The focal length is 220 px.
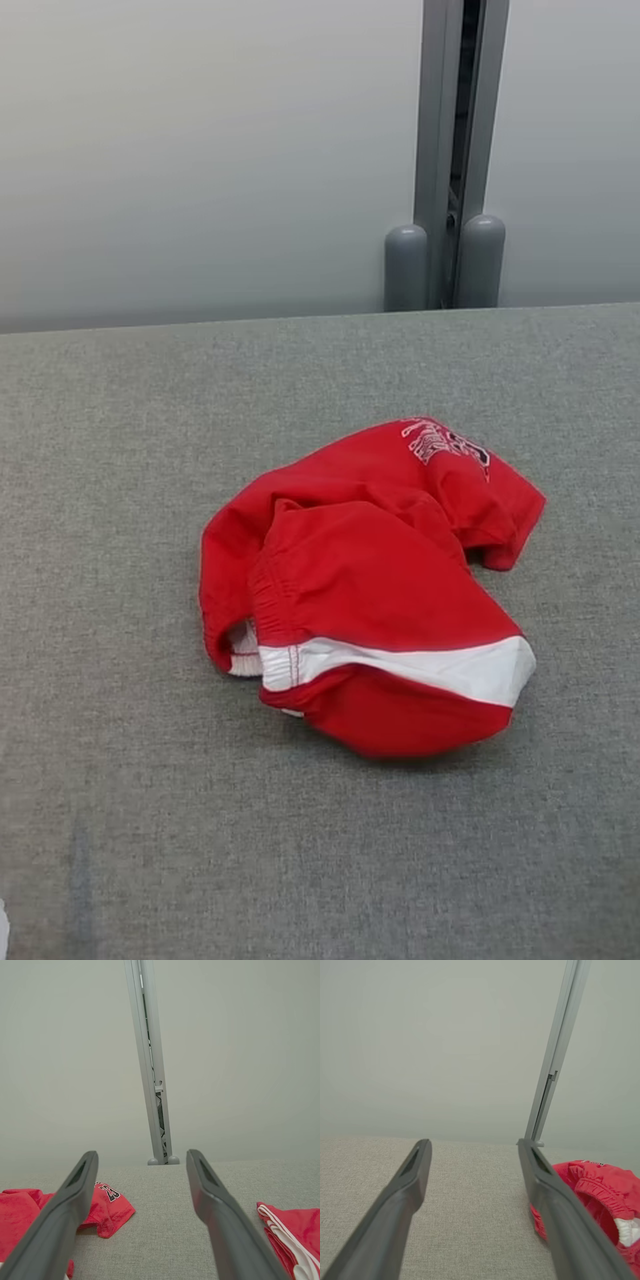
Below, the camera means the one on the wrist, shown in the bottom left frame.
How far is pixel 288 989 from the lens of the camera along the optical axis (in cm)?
58.7

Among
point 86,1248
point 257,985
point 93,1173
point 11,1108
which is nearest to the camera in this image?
point 93,1173

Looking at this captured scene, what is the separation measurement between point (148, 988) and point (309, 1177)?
0.578 meters

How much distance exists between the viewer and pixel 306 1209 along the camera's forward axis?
292mm

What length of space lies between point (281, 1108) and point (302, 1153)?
0.172 m

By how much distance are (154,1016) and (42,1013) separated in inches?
13.29

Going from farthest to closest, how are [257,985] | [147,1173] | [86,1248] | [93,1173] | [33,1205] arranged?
[257,985] → [147,1173] → [86,1248] → [33,1205] → [93,1173]

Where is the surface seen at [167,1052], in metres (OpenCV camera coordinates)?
(0.021, -0.202, 0.663)

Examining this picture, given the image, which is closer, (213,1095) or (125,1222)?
(125,1222)

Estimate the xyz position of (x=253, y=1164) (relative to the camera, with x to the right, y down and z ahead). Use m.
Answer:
(0.181, 0.086, 0.448)

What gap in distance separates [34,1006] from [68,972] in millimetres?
143

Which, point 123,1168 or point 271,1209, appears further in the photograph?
point 123,1168

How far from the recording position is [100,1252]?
0.265m

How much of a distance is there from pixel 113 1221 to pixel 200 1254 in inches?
4.77

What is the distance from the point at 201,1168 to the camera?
9.4 cm

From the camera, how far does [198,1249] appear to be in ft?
0.848

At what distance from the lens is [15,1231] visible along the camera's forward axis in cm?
20.3

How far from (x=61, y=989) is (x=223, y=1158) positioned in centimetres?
72.9

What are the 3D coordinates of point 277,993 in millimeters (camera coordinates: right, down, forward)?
(304, -327, 592)

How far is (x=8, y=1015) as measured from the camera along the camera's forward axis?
24.79 inches

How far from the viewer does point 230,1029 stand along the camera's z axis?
0.631 m

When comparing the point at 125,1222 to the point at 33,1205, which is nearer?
the point at 33,1205

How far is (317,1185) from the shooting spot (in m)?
0.363
